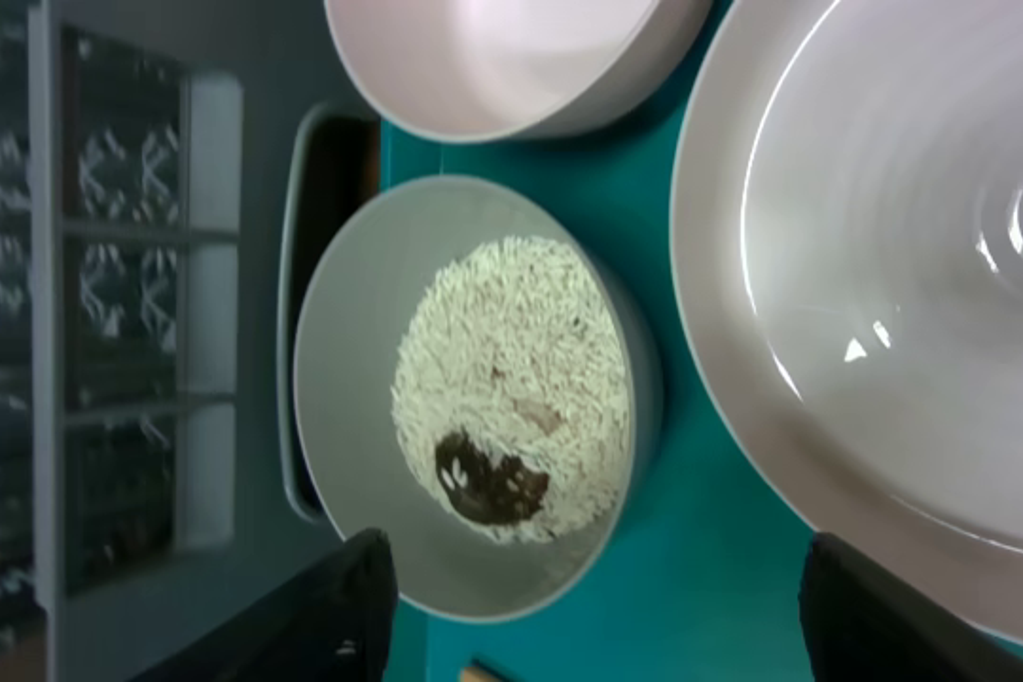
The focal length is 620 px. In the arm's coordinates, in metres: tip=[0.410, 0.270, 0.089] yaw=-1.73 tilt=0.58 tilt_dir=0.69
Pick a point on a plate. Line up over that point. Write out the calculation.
Plate: pixel (938, 235)
Spot straight below the gripper: (735, 444)
Error right in the picture: about 0.049 m
Error up in the picture: about 0.058 m
Picture right, in the arm's axes = (cos(yaw), sin(yaw)) = (cos(-1.73), sin(-1.73)) = (-0.159, -0.987)
Picture up, in the arm's axes = (-sin(yaw), cos(yaw)) = (0.987, -0.159)
Move = error right * picture right + error up * picture up = 0.049 * (-0.159, -0.987) + 0.058 * (0.987, -0.159) = (0.049, -0.058) m
New position = tip + move = (0.410, 0.270) + (0.049, -0.058) = (0.459, 0.212) m
Length of the move = sqrt(0.049^2 + (-0.058)^2) = 0.076 m
Lined up before the move (within 0.02 m)? 0.076 >= 0.02, so no
